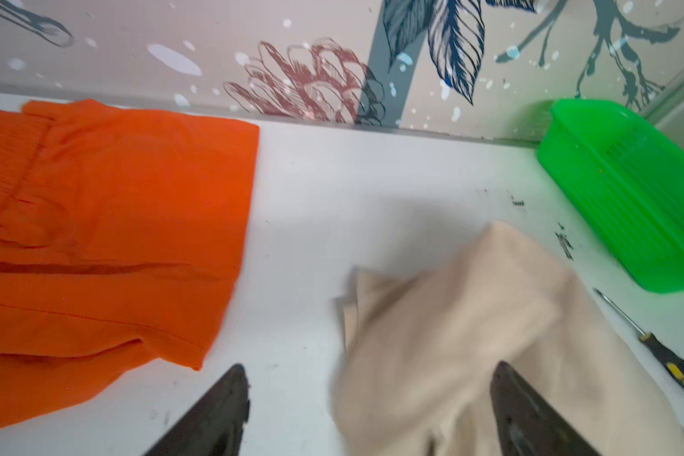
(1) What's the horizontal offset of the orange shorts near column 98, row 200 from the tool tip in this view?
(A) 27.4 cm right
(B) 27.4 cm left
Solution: B
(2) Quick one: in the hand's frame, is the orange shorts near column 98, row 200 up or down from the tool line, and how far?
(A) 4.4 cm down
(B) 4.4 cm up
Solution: A
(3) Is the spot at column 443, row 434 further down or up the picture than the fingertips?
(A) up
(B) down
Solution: B
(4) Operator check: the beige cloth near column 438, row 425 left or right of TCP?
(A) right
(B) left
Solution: A
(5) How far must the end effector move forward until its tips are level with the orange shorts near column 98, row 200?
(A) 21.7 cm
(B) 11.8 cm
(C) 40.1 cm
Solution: A
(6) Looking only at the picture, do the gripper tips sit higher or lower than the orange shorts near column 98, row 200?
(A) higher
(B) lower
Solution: B
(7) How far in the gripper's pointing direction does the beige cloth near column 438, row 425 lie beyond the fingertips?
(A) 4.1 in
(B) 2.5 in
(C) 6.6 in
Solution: B
